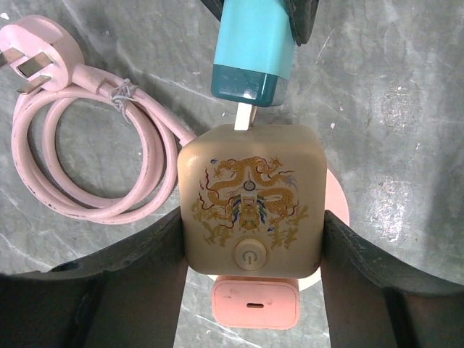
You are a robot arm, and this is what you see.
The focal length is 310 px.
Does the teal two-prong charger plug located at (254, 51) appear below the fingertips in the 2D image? No.
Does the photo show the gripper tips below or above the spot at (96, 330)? Above.
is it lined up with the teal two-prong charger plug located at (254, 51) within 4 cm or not No.
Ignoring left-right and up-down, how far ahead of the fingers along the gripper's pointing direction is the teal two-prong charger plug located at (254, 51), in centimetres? 2.8
